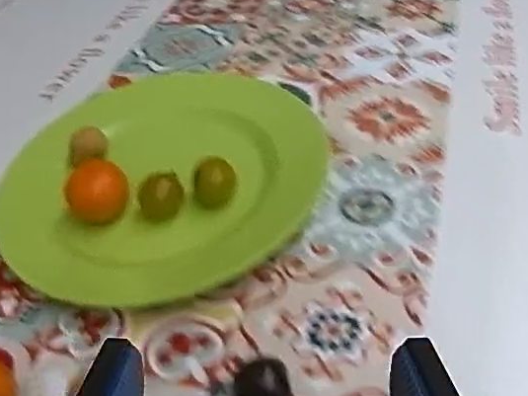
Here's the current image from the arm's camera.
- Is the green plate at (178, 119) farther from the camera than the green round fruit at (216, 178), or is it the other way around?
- That's the green plate.
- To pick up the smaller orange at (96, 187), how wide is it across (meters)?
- I'd estimate 0.040 meters.
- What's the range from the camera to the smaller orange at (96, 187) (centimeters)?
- About 35.4 centimeters.
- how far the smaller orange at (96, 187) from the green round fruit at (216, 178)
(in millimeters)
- They're about 73 millimeters apart.
